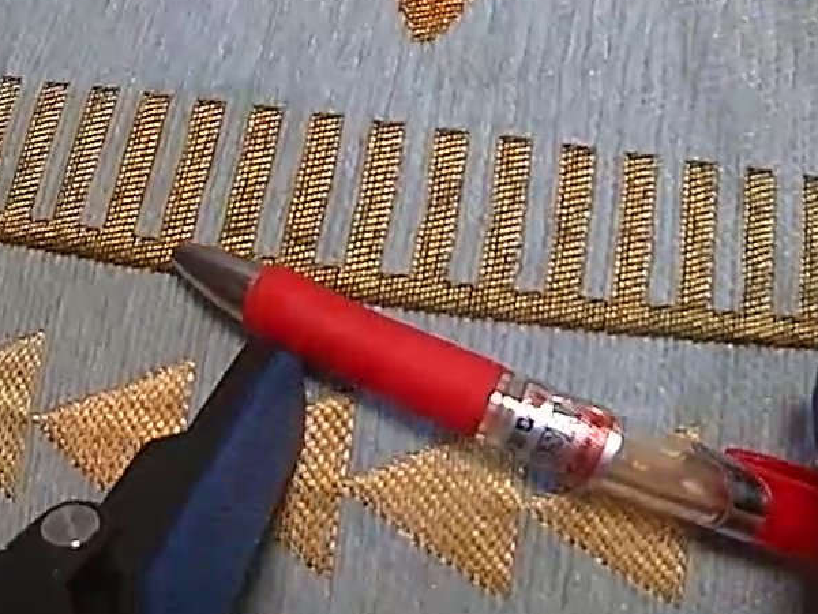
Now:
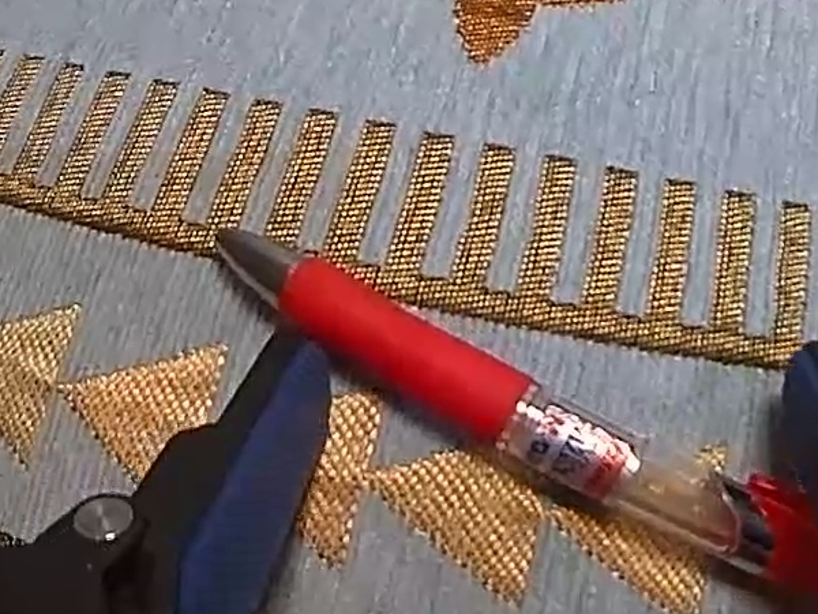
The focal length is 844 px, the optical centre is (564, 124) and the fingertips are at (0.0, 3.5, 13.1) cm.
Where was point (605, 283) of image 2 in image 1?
[569, 267]
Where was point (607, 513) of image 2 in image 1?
[587, 498]
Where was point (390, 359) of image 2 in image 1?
[359, 362]
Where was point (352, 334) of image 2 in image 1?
[319, 340]
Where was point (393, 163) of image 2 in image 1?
[344, 156]
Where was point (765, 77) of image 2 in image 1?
[722, 35]
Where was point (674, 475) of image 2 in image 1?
[656, 452]
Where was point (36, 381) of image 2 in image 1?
[11, 414]
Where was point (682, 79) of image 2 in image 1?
[636, 44]
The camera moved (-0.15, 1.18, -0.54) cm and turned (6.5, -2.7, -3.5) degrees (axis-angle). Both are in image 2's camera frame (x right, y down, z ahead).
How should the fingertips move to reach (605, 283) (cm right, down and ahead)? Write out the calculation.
Same point in image 1: (569, 267)
Lens distortion: small
With the camera's turn undone = (569, 267) rotated by (-6.5, 2.7, 3.5) degrees = (598, 369)
Shift in y = 369 - 283 = 86 px
Pixels from centre = 369 - 124 = 245 px
Depth = (focal length * move down - pixels from centre * move ahead) / shift = (844 * 1.18 - 245 * (-0.54)) / 86 = (995.92 - (-132.3)) / 86 = 1128.22 / 86 = 13.1 cm
Right of the camera = (x - centre x) * depth / focal length = (605 - 564) * 13.1 / 844 = 0.6 cm
Down from the camera = (y - centre y) * depth / focal length = (283 - 124) * 13.1 / 844 = 2.5 cm
Offset = (right, down, depth) - fingertips = (0.6, 2.5, 13.1) - (0.0, 3.5, 13.1) = (0.6, -1.0, 0.0) cm
Between the fingers? yes
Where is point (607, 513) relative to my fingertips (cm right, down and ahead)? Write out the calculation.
Same point in image 1: (587, 498)
Lens distortion: noticeable, but triangulation still works here
With the camera's turn undone = (587, 498) rotated by (-6.5, 2.7, 3.5) degrees = (602, 622)
Shift in y = 622 - 513 = 109 px
Pixels from centre = 622 - 124 = 498 px
Depth = (focal length * move down - pixels from centre * move ahead) / shift = (844 * 1.18 - 498 * (-0.54)) / 109 = (995.92 - (-268.92)) / 109 = 1264.84 / 109 = 11.6 cm
Right of the camera: about 0.6 cm
Down from the camera: about 5.8 cm
Offset = (right, down, depth) - fingertips = (0.6, 5.8, 11.6) - (0.0, 3.5, 13.1) = (0.6, 2.3, -1.5) cm
Between the fingers? no
